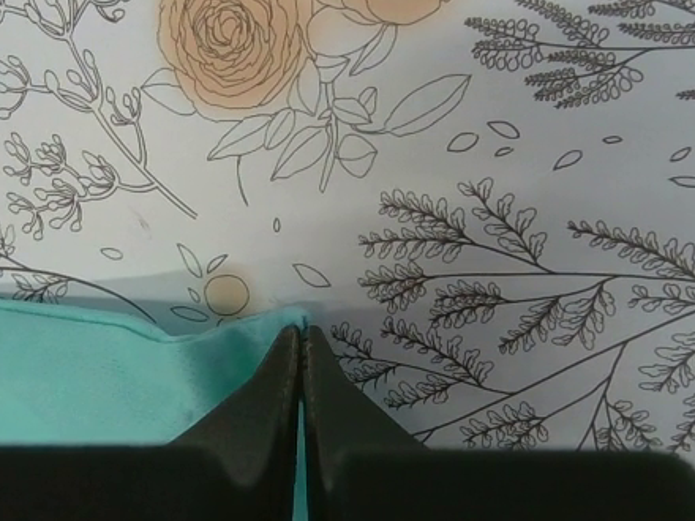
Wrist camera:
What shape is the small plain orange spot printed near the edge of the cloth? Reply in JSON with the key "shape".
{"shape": "circle"}
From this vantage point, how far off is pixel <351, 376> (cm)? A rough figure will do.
15 centimeters
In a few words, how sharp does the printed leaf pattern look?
Fairly sharp, lines clearly visible
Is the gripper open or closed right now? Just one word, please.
Closed
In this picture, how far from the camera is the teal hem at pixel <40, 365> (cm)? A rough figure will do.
18 centimeters
